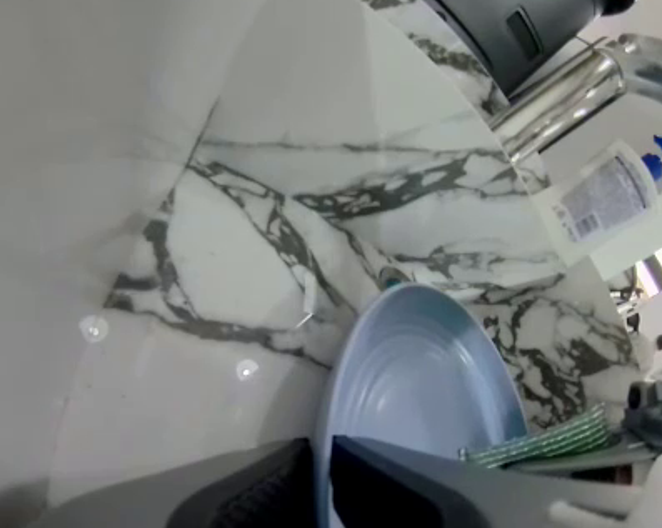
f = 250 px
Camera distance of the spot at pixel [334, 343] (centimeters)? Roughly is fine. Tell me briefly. That's 14 cm.
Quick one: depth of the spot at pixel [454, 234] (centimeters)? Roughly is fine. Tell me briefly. The spot at pixel [454, 234] sits about 22 cm away.
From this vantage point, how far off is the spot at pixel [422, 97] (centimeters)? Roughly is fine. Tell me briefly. Somewhere near 14 cm.
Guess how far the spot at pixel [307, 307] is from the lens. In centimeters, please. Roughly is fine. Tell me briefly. That's 14 cm.
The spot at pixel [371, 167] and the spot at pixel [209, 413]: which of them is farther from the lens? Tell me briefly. The spot at pixel [371, 167].
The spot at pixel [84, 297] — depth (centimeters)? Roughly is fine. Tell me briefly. About 7 cm from the camera.
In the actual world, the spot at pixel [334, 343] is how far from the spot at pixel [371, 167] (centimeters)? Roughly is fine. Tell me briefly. It comes to 12 cm.
